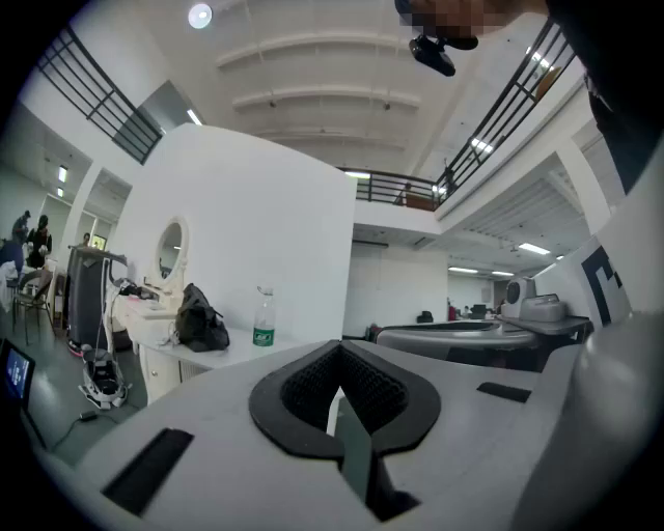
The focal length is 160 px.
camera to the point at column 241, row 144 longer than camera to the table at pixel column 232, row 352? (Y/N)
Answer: Y
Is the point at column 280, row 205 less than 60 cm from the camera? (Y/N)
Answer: N
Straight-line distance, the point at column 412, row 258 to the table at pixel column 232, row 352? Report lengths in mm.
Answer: Approximately 4013 mm.
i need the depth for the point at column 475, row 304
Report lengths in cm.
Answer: About 429.1 cm from the camera.
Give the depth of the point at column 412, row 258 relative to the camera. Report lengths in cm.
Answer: The camera is 375.4 cm from the point at column 412, row 258.
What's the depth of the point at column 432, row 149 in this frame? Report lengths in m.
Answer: That's 3.048 m.
